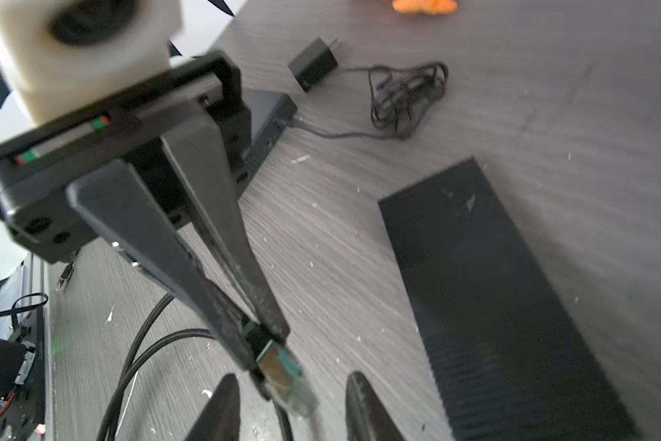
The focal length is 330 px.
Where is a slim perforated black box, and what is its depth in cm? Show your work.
Pixel: (524, 386)
Endpoints: (428, 355), (556, 296)
Size in the image = √((556 - 428)² + (355 - 296)²) = 141 px
True size ≈ 6.5 cm
Depth = focal length × true size / size in the image = 330 × 6.5 / 141 = 15.2 cm
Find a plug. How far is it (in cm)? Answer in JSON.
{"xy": [311, 65], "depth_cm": 37.2}
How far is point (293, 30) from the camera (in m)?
0.50
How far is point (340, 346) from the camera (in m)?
0.22
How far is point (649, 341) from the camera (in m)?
0.15
